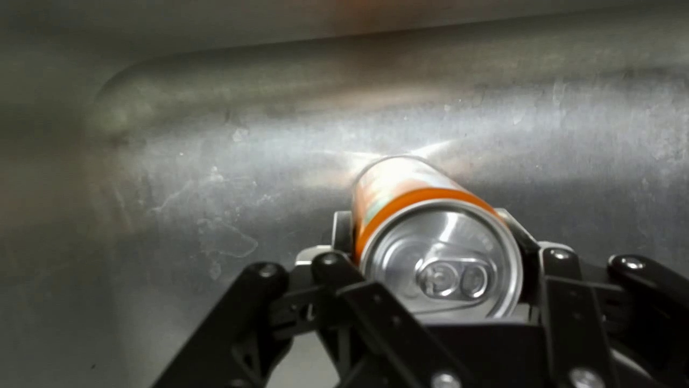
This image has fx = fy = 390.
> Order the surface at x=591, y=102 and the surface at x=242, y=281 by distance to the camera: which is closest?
The surface at x=242, y=281.
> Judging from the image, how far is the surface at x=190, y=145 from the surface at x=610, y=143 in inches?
9.2 in.
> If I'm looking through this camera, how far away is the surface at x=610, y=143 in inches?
8.7 in.
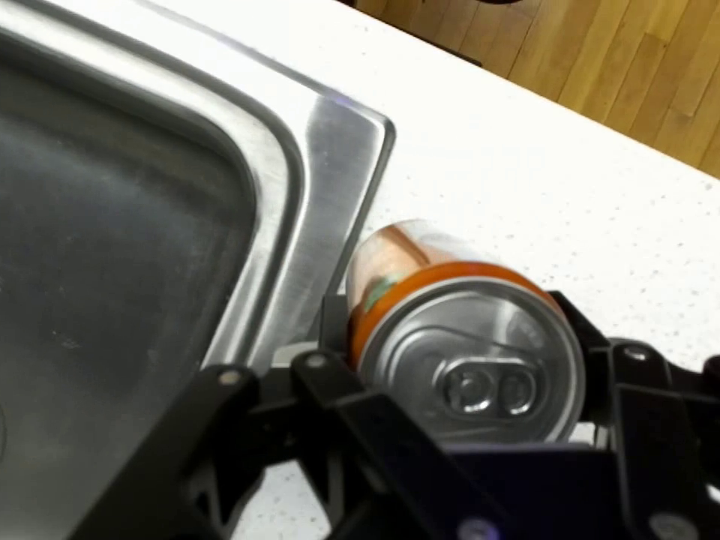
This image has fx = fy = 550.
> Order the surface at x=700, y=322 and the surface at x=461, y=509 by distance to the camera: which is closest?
The surface at x=461, y=509.
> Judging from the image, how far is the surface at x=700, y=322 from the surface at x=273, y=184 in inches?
10.3 in.
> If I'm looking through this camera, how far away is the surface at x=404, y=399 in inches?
5.5 in.
